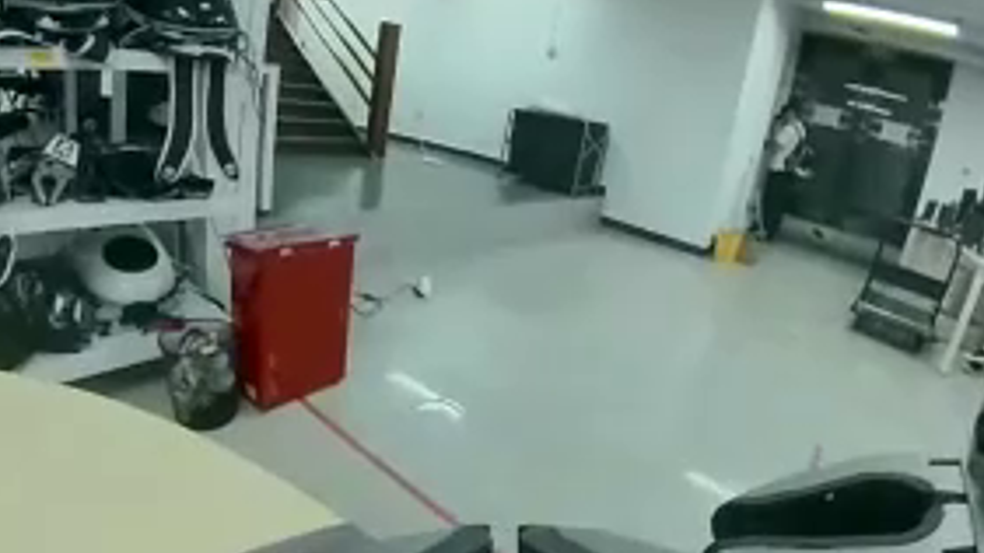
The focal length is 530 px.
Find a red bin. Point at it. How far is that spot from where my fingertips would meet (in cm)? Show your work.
Where the fingertips would meet: pixel (544, 528), depth ≈ 11.0 cm
Red bin: pixel (288, 281), depth ≈ 144.2 cm
Forward = object depth - fingertip depth = 144.2 - 11.0 = 133.2 cm
Right of the fingertips ≈ -63.3 cm
Down from the fingertips ≈ -6.3 cm
Distance = √(forward² + right² + down²) = √(133.2² + (-63.3)² + (-6.3)²) = 147.6 cm
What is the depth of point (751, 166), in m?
4.840
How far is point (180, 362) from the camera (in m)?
1.366
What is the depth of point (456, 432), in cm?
163.8
